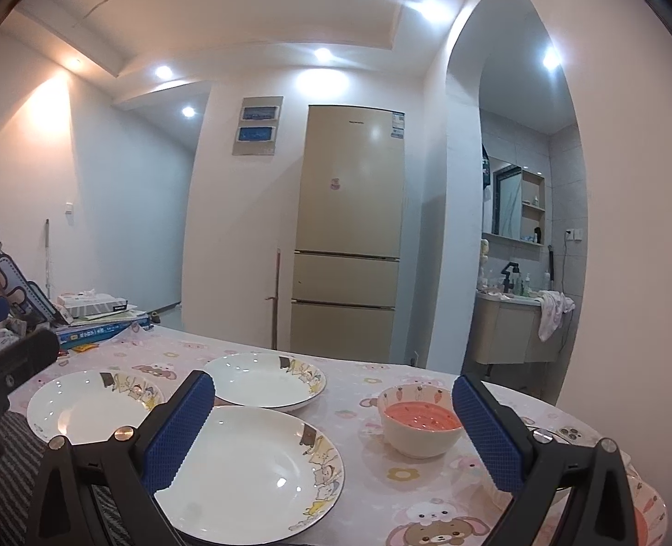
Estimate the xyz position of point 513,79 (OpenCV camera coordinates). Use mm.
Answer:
(1268, -1410, 1371)

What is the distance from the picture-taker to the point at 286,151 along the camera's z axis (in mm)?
1866

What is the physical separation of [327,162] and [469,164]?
2.713 feet

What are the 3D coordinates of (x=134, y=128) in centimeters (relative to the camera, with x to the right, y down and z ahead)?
(-224.6, -168.8, 228.9)

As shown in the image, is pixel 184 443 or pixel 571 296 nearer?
pixel 184 443

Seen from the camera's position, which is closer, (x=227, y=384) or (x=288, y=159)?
(x=227, y=384)

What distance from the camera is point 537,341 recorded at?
1.490 metres

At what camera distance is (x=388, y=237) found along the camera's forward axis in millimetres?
1401

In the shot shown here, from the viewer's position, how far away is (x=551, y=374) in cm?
167.3

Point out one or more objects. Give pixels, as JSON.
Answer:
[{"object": "phone", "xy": [572, 433]}, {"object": "small bowl", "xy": [420, 426]}]

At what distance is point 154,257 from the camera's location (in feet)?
10.089

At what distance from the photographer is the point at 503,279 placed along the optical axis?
1896 mm

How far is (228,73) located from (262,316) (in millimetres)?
2034

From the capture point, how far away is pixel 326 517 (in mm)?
182

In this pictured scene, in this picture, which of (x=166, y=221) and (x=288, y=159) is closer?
(x=288, y=159)

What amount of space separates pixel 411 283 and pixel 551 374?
4.671 ft

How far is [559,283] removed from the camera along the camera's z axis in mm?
1745

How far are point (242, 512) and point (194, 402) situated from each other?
0.590 ft
